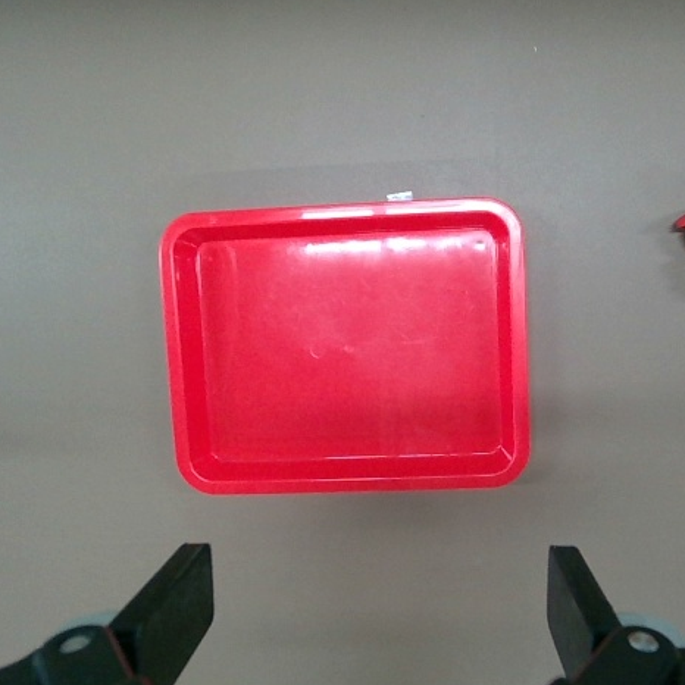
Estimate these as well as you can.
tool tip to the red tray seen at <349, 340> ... 0.388 meters
